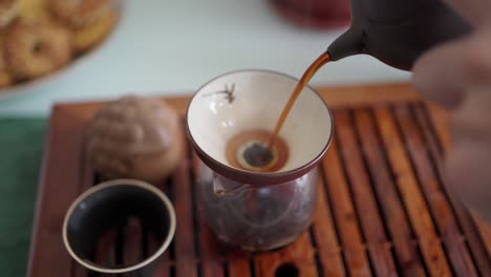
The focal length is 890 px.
The pumpkin-shaped tea pet located at 135,140 and the black cup rim located at 115,185 sit about 3.5 centimetres from each other.
Between the spot at pixel 393,3 and the black cup rim located at 115,185, the one closer to the camera is the spot at pixel 393,3.
The distance from the camera to the pumpkin-shaped tea pet located at 135,140 is 53.6 centimetres.
The depth at the spot at pixel 108,216 is 52.4 centimetres.
The estimated depth of the spot at pixel 387,106 from the camera is 60.8 centimetres.
